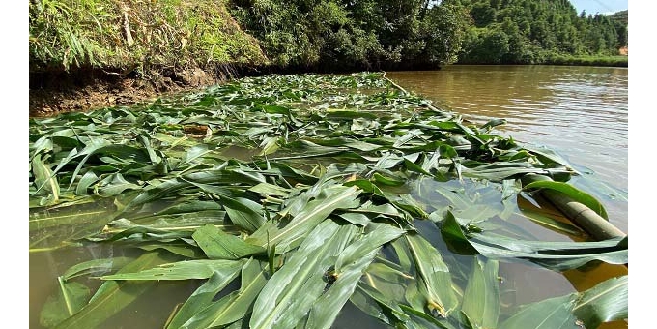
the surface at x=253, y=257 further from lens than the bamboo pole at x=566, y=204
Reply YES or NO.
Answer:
NO
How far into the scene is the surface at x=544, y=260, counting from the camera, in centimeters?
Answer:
Its depth is about 238.2 cm.
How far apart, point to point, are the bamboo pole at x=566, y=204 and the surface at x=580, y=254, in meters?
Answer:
Around 0.683 m.
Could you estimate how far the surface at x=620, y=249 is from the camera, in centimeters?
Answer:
It's 237.2 cm away.
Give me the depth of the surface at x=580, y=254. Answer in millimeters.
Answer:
Somewhere near 2382 mm.
